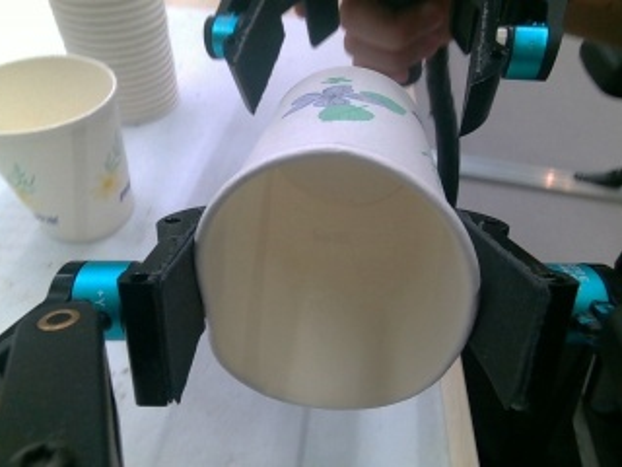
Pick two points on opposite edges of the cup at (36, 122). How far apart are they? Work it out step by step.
True span ≈ 9.3 cm
Edge pixels: (27, 58), (53, 235)
Span in the image = sqrt((53 - 27)^2 + (235 - 58)^2) = 179 px
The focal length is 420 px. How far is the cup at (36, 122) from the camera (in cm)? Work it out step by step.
Distance from the camera = focal length * true span / span in the image = 420 * 9.3 / 179 = 21.8 cm
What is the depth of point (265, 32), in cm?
15.9
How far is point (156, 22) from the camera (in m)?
0.28
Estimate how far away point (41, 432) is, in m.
0.05
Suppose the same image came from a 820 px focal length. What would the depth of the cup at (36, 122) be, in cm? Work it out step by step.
Distance from the camera = focal length * true span / span in the image = 820 * 9.3 / 179 = 42.6 cm
